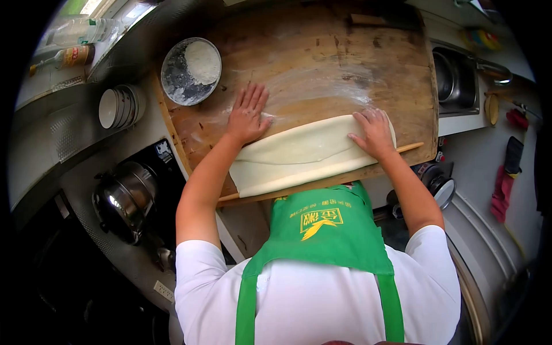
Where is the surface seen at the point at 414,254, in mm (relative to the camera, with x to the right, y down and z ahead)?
(223, 138, 205)

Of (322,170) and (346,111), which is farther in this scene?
(322,170)

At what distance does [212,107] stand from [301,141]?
11.50 inches

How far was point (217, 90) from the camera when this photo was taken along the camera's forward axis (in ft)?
1.510

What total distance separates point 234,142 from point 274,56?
26.5 centimetres

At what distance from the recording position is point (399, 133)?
0.498 m

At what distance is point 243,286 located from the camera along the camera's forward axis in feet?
0.710

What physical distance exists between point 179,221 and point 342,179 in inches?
19.96

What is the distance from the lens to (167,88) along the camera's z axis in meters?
0.394

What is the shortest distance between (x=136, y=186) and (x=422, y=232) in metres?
0.851

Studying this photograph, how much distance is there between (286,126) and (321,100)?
12.9 centimetres

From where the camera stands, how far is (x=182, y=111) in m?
0.491

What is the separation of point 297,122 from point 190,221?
38.3 centimetres

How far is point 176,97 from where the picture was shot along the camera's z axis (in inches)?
16.26

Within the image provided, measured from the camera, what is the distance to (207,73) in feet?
1.330

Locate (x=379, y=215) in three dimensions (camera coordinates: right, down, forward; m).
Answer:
(0.882, 0.389, 1.350)

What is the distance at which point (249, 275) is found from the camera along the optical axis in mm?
232

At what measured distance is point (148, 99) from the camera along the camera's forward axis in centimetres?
51.0

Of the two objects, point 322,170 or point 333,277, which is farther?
point 322,170

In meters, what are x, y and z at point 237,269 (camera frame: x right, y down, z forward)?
(-0.069, 0.166, 0.261)
